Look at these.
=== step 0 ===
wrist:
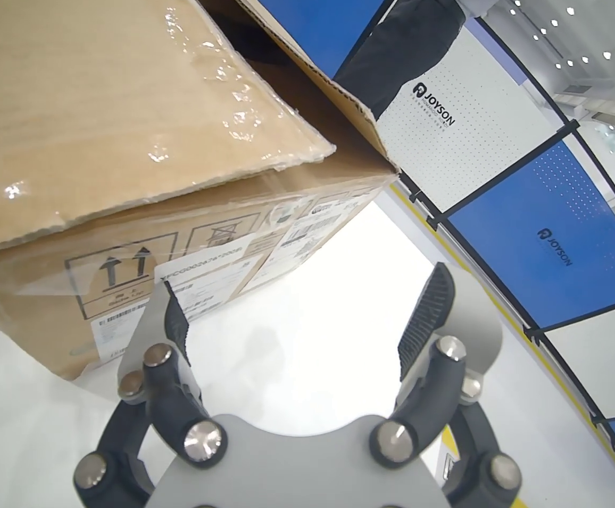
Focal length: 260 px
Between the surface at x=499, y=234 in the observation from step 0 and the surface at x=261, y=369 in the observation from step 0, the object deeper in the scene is the surface at x=499, y=234 in the observation from step 0.
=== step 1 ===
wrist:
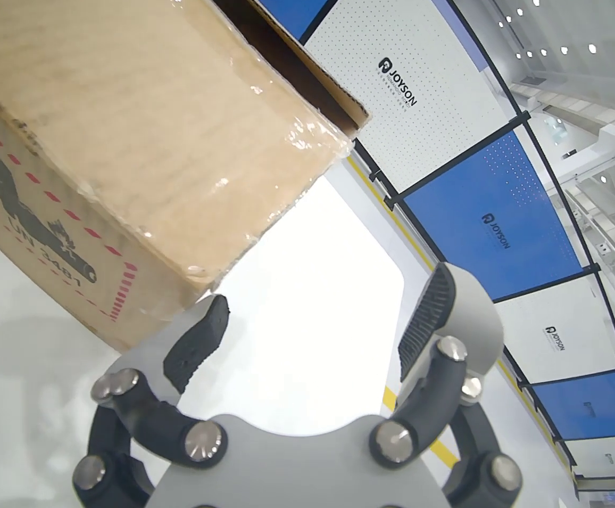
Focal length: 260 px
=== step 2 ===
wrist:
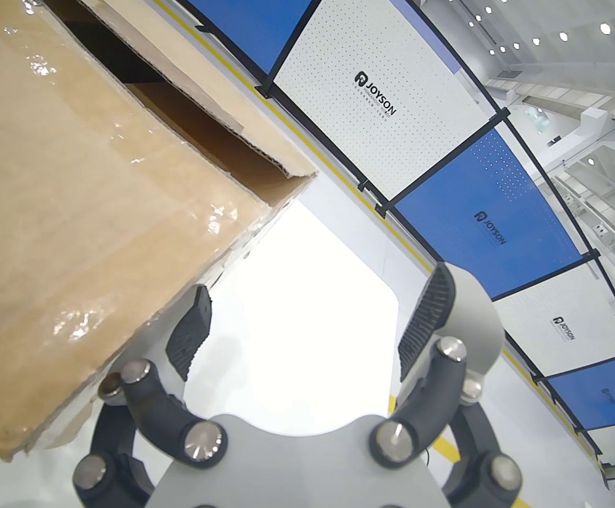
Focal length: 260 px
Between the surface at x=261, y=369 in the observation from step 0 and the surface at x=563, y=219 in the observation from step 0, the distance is 2.6m.
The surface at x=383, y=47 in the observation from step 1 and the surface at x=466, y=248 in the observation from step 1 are 1.9m apart.
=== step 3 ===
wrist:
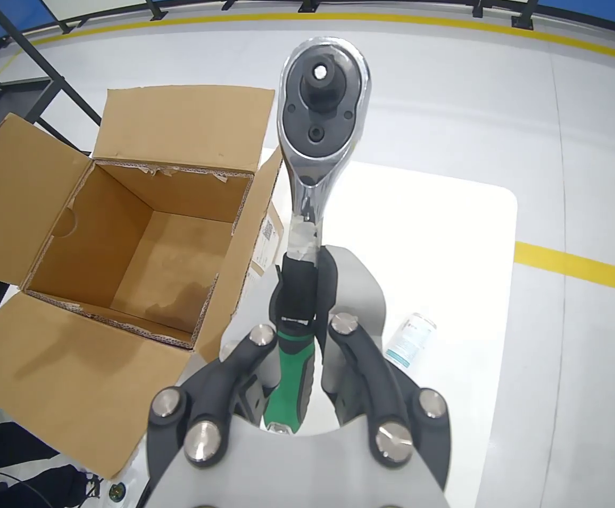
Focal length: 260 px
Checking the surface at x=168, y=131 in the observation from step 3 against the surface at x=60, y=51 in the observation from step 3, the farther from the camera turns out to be the surface at x=60, y=51 in the observation from step 3.
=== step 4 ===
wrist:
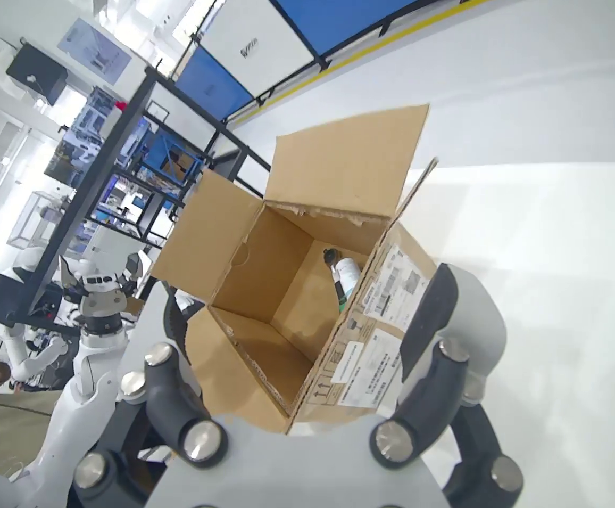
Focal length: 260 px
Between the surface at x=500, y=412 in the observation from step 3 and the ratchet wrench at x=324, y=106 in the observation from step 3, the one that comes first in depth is the ratchet wrench at x=324, y=106 in the observation from step 3.
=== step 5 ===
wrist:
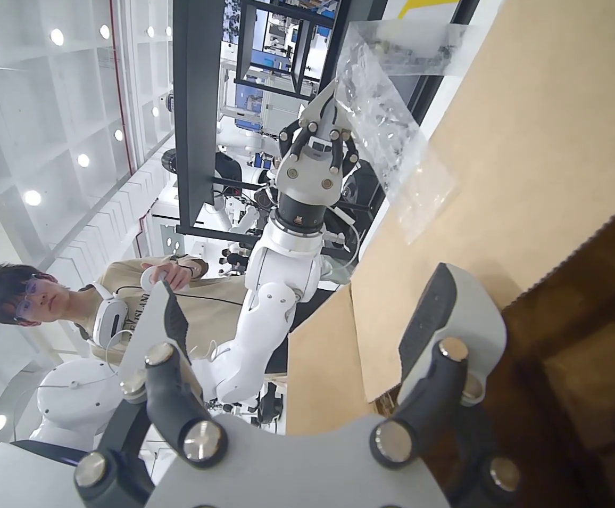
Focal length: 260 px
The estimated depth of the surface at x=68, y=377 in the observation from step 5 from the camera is 0.4m.
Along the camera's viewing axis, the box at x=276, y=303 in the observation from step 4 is 0.5m out.
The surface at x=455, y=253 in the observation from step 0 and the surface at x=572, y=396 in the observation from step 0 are 1.9m apart.
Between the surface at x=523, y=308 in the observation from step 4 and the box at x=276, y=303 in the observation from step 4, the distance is 0.4m.
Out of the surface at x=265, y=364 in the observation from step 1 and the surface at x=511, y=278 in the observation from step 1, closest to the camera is the surface at x=265, y=364 in the observation from step 1.
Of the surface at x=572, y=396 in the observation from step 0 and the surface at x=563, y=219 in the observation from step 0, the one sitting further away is the surface at x=572, y=396 in the observation from step 0.
